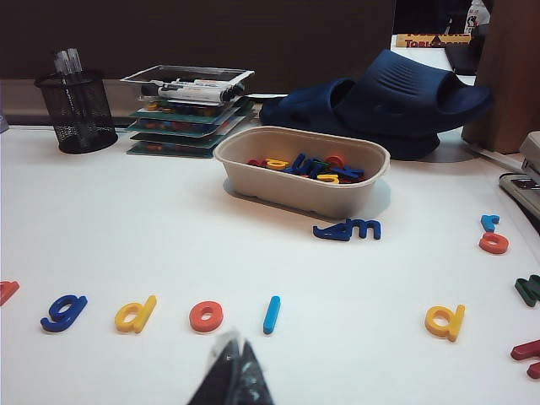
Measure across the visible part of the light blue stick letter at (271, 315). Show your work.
True span ~ 3.2 cm
Edges: (266, 334), (277, 295)
Apparent span = sqrt((277 - 266)**2 + (334 - 295)**2) = 41 px
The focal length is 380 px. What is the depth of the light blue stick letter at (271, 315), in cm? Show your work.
Depth = focal length * true span / apparent span = 380 * 3.2 / 41 = 29.7 cm
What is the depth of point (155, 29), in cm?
66.6
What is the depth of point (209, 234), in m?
0.377
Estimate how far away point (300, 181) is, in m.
0.369
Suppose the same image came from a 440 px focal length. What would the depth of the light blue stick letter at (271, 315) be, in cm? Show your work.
Depth = focal length * true span / apparent span = 440 * 3.2 / 41 = 34.3 cm
